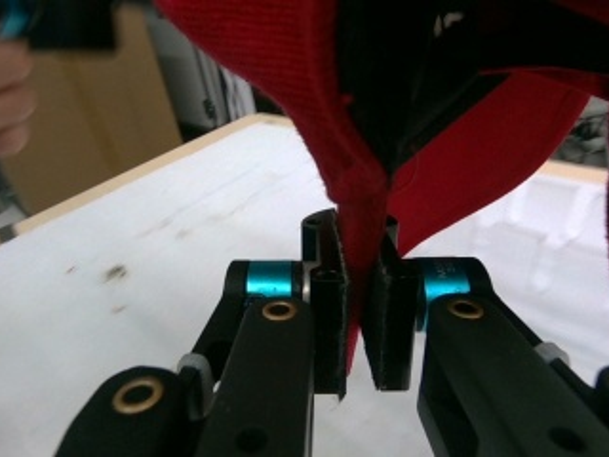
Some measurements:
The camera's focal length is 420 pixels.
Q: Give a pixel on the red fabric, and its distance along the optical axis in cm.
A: 356,143, 7 cm
